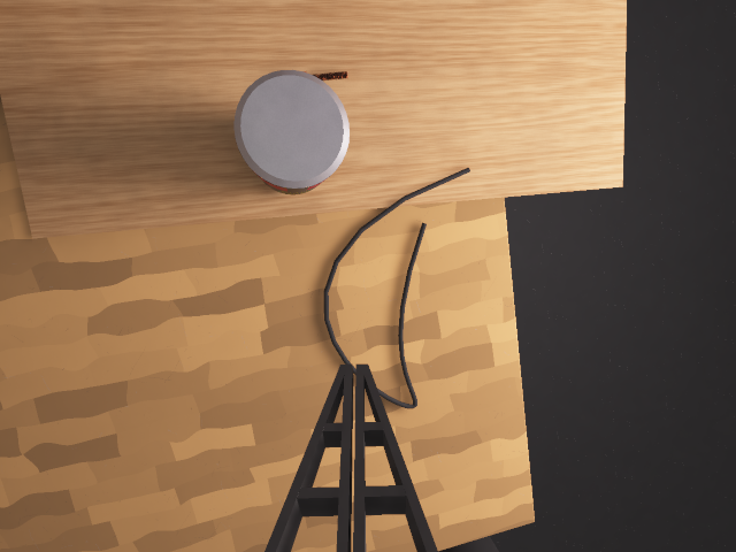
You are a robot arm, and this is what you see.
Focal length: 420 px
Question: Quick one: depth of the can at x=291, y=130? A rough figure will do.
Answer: 0.24 m.

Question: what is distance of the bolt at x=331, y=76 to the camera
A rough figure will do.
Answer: 0.35 m.

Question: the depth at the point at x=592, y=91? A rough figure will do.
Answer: 0.40 m.

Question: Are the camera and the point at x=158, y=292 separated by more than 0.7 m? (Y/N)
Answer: N.

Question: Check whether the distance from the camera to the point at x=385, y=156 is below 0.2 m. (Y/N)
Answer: N.

